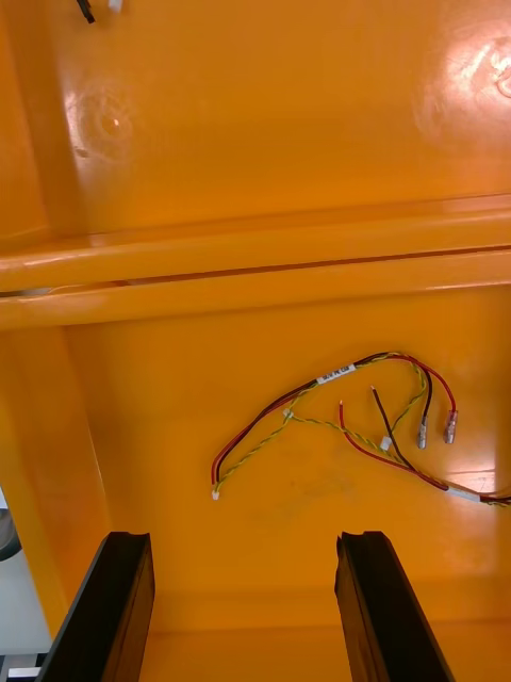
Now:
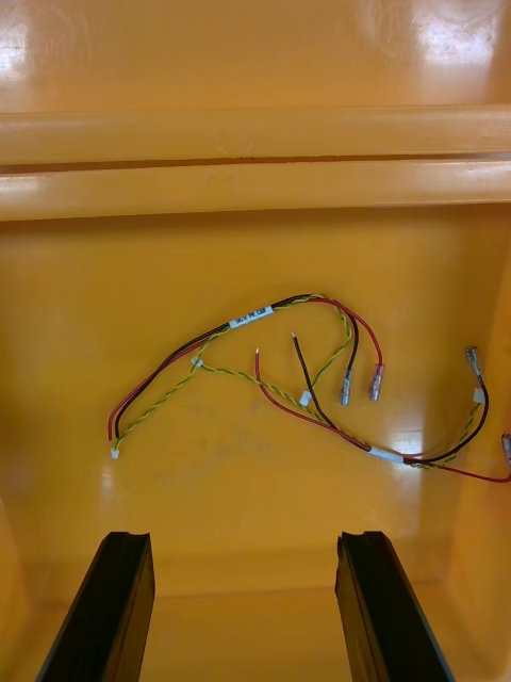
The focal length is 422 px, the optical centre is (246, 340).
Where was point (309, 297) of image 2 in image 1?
[386, 355]
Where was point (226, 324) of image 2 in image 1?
[314, 380]
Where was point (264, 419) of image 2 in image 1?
[348, 462]
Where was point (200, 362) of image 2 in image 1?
[291, 414]
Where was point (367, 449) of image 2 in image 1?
[444, 488]
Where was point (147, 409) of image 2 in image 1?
[244, 456]
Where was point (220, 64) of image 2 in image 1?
[309, 171]
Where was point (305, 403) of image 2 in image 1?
[385, 447]
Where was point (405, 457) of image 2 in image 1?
[481, 496]
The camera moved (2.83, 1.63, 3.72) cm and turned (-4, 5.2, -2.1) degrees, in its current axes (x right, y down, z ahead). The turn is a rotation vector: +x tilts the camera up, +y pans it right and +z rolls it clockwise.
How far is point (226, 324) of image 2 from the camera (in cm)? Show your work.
Same point in image 1: (314, 380)
Lens distortion: small
Without the rotation = (314, 380) rotated by (4, -5.2, 2.1) degrees = (274, 352)
Parallax in x = 274 − 226 = 48 px
Pixels from centre = 274 − 246 = 28 px
Depth = (focal length × move right − pixels from centre × move ahead) / parallax = (422 × 2.83 − 28 × 3.72) / 48 = (1194.26 − 104.16) / 48 = 1090.1 / 48 = 22.7 cm
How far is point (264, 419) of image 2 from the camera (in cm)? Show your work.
Same point in image 1: (348, 462)
Lens distortion: small
Without the rotation = (348, 462) rotated by (4, -5.2, 2.1) degrees = (303, 432)
Parallax in x = 303 − 264 = 39 px
Pixels from centre = 303 − 246 = 57 px
Depth = (focal length × move right − pixels from centre × move ahead) / parallax = (422 × 2.83 − 57 × 3.72) / 39 = (1194.26 − 212.04) / 39 = 982.22 / 39 = 25.2 cm
